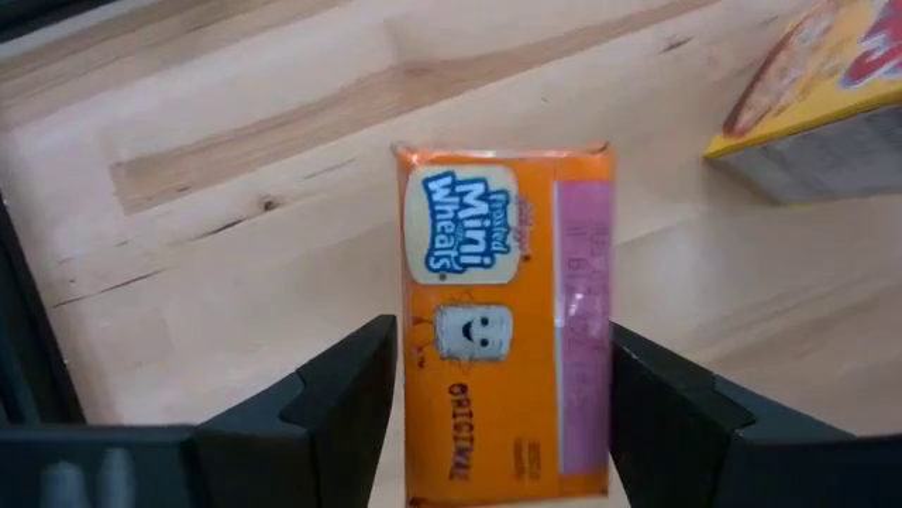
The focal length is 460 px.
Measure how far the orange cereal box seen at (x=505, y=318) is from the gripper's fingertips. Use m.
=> 0.026 m
